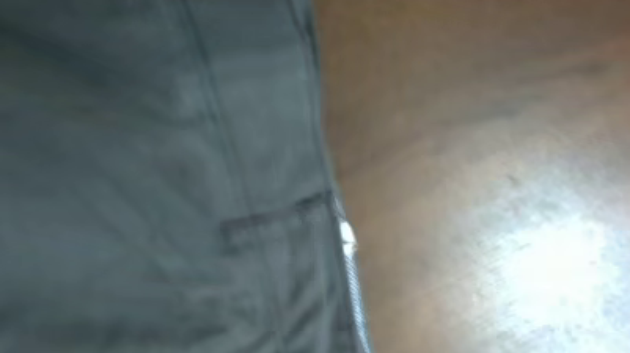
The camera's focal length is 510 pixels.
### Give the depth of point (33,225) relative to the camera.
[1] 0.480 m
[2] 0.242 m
2

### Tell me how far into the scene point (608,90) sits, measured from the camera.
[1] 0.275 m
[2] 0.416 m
1

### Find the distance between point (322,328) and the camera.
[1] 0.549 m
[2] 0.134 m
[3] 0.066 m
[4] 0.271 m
4

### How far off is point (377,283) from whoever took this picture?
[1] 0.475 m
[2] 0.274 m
2

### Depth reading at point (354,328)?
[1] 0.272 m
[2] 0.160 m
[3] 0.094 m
1

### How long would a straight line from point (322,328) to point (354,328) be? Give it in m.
0.017 m

